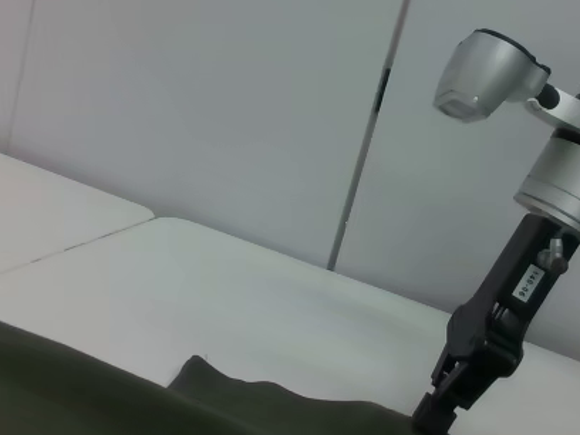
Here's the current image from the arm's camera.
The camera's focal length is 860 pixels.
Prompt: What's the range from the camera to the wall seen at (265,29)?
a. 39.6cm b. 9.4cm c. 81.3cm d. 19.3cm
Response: c.

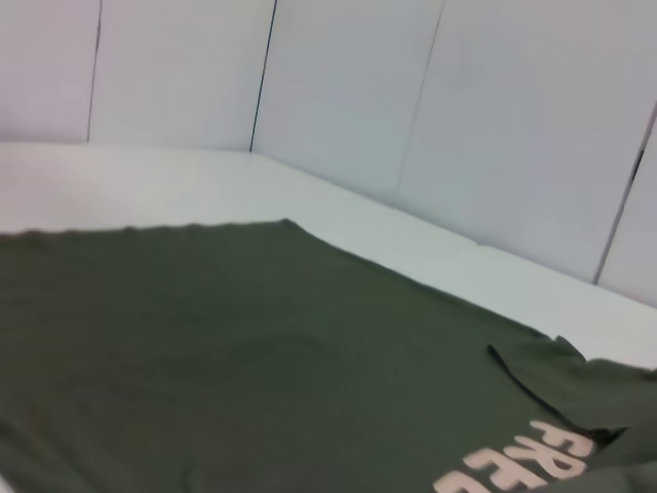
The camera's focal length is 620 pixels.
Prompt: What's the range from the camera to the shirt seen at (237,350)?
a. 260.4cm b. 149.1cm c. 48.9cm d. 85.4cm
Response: c.

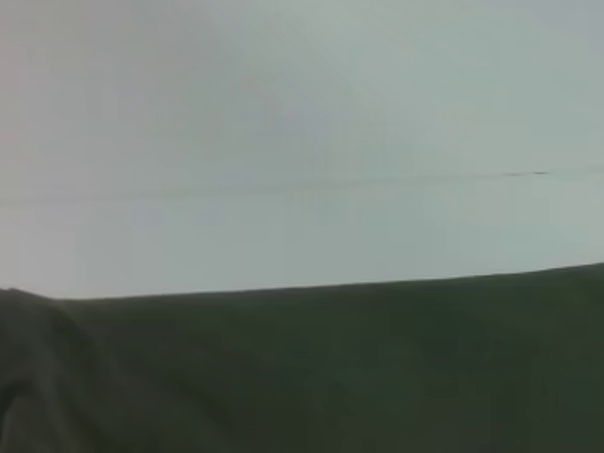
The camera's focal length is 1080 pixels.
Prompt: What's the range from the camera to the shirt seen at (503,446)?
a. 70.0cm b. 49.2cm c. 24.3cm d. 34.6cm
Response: d.

